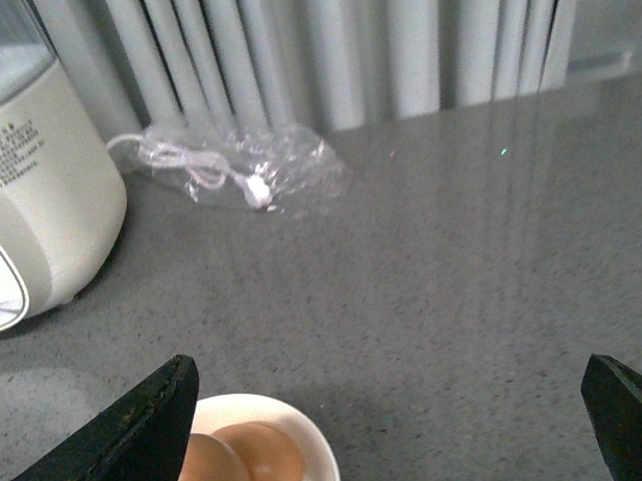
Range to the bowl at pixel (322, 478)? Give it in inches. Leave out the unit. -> 8.7
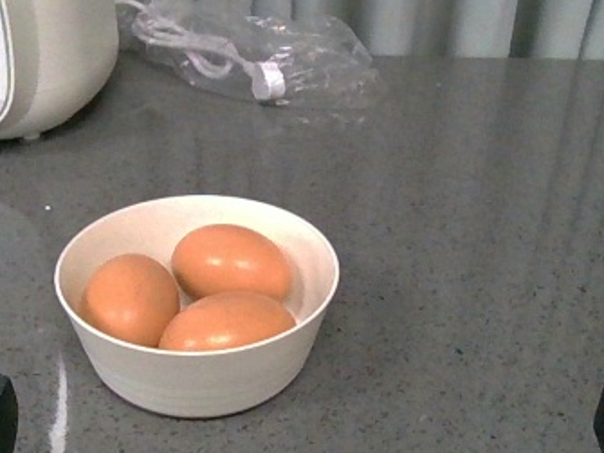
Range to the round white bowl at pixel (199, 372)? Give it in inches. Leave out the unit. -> 10.2
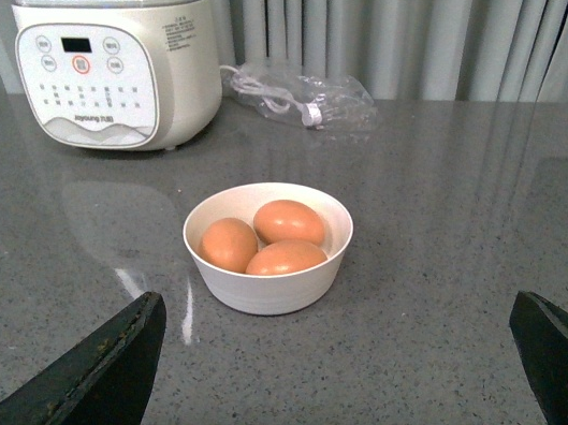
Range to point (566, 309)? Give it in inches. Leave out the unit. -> 11.4
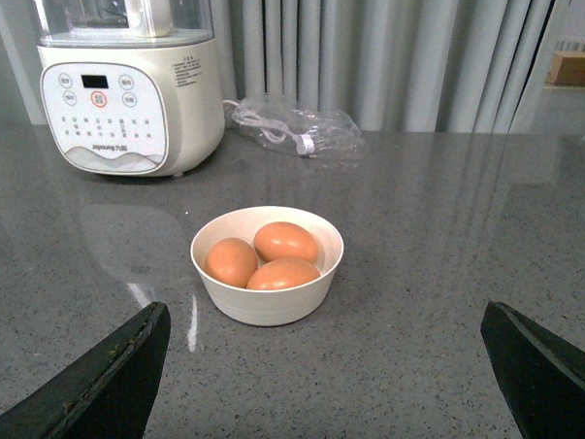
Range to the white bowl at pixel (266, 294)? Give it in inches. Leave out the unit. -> 10.1
